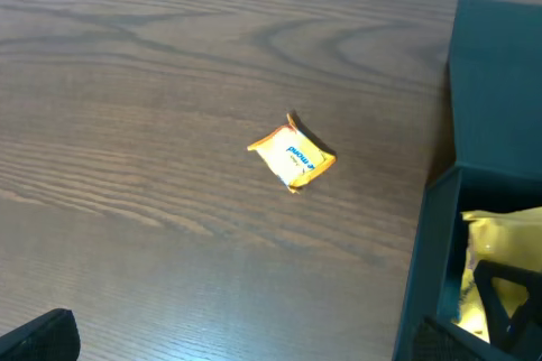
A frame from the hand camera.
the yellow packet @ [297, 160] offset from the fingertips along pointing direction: 29.1 cm
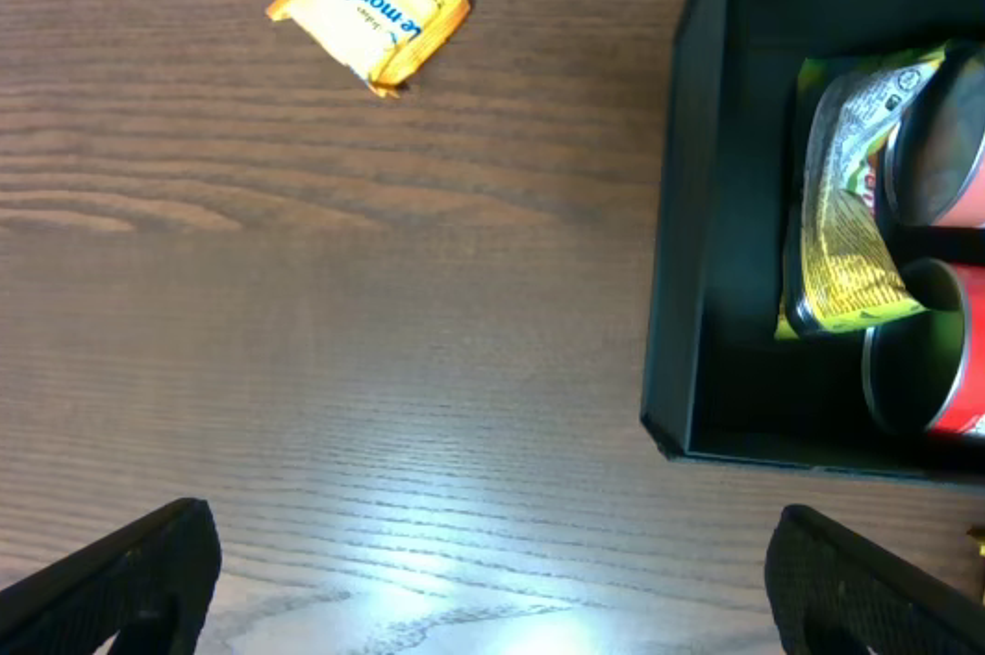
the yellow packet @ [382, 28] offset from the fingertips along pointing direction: 23.0 cm
